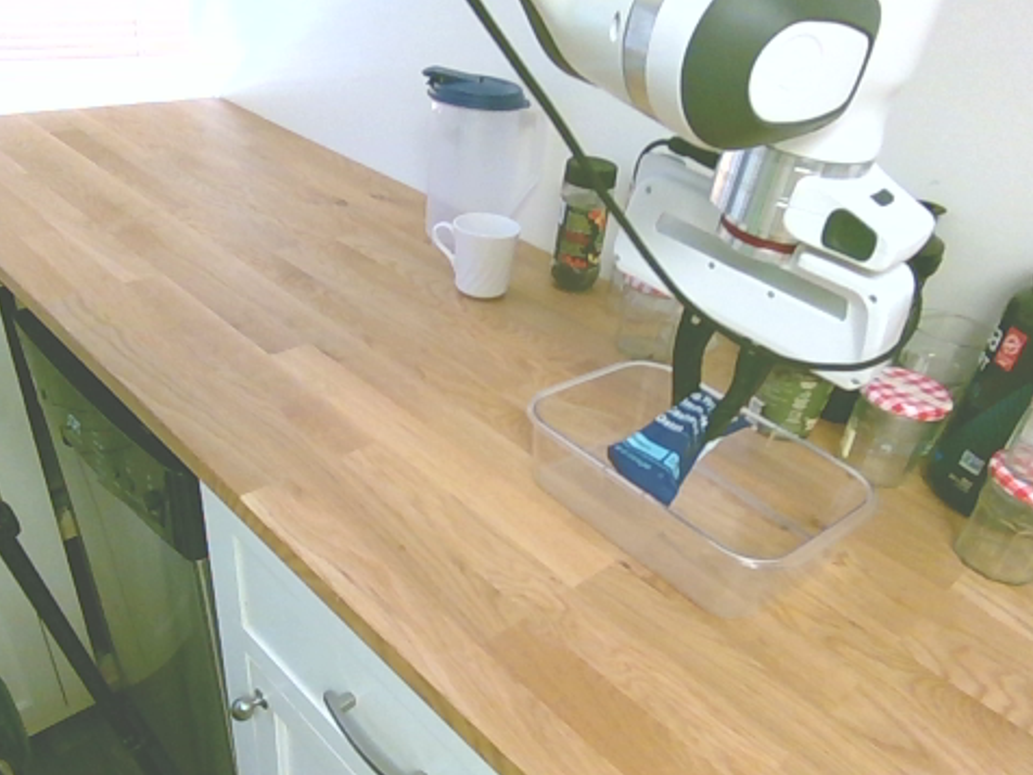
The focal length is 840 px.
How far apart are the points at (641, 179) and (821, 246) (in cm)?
15.0
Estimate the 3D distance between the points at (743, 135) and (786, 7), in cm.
5.7
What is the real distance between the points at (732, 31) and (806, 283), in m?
0.18
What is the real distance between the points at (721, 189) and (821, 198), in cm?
6.2
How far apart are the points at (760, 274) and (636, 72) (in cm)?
16.7
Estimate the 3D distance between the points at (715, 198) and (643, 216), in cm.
6.7
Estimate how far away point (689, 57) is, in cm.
38.8
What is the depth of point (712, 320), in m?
0.58
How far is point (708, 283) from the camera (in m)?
0.56
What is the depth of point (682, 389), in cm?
62.1
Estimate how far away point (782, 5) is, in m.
0.37
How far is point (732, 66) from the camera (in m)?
0.39
